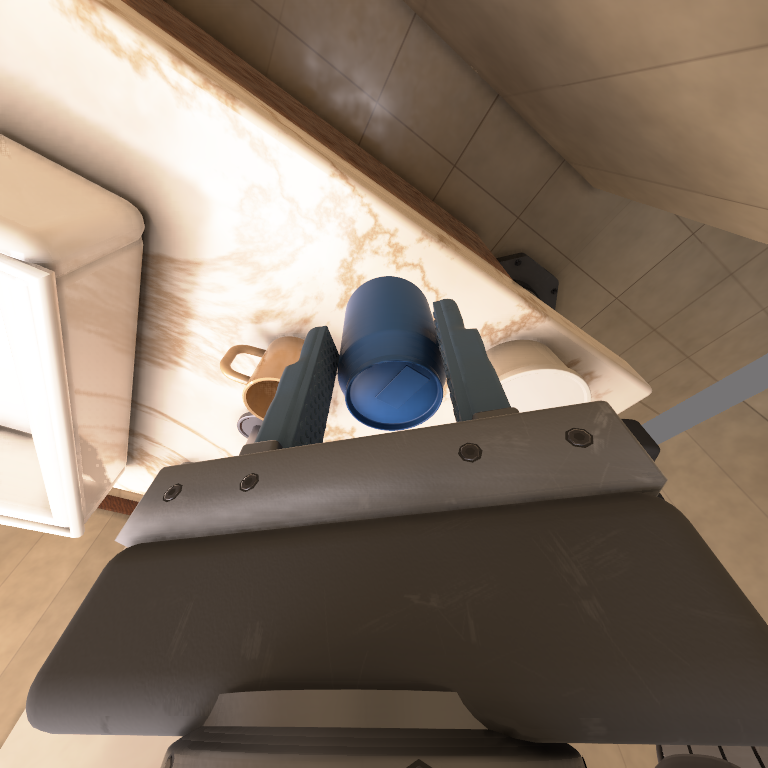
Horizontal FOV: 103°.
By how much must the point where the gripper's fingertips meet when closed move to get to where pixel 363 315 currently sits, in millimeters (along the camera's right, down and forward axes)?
(-10, -8, 2)

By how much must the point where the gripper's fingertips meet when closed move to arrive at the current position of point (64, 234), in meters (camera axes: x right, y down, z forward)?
(-0.232, -0.082, 0.068)

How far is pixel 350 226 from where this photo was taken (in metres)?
0.304

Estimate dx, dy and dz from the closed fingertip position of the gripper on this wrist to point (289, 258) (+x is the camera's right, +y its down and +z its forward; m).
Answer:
(-0.101, -0.108, 0.173)

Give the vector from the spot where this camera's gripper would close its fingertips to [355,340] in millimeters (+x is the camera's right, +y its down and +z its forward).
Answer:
(-13, 7, -11)

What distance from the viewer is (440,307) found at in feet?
0.444

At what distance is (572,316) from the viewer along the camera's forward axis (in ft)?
4.494

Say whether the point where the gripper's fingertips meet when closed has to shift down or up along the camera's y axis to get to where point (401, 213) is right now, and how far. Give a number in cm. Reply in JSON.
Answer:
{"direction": "up", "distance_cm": 14.3}

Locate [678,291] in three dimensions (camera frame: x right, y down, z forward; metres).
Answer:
(1.251, -0.393, 1.288)

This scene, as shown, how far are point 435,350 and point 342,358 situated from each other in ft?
0.145

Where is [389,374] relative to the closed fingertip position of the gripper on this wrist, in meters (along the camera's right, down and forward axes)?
(0.003, 0.023, -0.016)

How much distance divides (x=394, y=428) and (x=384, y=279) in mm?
88

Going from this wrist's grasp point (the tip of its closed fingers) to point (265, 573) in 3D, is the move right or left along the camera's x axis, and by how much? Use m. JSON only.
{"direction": "left", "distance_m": 0.020}

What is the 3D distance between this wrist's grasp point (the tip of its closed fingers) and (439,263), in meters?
0.211

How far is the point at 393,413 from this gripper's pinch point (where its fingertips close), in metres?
0.042

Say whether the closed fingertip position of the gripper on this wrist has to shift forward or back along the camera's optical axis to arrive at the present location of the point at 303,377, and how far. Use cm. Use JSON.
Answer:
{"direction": "back", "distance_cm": 3.2}

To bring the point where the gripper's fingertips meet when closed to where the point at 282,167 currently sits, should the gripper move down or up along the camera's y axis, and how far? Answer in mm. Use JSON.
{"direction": "up", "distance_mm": 168}

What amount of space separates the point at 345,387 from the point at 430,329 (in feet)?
0.168

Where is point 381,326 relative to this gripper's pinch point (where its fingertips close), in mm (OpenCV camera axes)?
(-1, 0, -12)

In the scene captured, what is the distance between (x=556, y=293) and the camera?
1.251 metres
